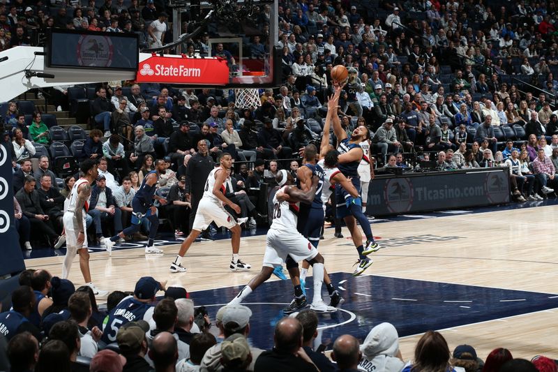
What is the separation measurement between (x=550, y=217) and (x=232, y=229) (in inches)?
377

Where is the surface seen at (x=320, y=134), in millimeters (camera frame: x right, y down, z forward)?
(1061, -1320, 21891)

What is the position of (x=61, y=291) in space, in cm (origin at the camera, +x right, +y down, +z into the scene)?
(-186, 90, 730)

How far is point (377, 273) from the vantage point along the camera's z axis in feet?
40.7

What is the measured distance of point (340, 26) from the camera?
2802 cm

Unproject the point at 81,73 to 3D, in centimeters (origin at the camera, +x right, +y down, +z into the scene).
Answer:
(-231, -131, 999)

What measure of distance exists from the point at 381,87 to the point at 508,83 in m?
7.75

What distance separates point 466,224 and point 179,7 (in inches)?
324

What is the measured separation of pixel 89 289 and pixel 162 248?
8.72m

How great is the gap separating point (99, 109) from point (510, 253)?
9740 millimetres

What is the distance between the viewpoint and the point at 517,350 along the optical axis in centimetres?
764

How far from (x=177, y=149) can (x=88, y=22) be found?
4141 millimetres

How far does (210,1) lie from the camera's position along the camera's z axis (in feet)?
44.6

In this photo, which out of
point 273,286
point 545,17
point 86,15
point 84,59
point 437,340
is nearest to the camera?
point 437,340

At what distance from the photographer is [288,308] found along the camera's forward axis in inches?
380

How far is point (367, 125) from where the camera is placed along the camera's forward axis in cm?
2409

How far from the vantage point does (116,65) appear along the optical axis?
33.2 feet

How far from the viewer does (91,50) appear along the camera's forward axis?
984 centimetres

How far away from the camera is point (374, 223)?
19.2 meters

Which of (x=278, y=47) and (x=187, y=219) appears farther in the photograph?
(x=187, y=219)

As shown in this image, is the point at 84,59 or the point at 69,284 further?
the point at 84,59

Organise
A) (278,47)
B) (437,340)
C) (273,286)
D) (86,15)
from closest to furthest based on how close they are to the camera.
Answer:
(437,340) → (273,286) → (278,47) → (86,15)

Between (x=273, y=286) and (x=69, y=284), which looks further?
(x=273, y=286)
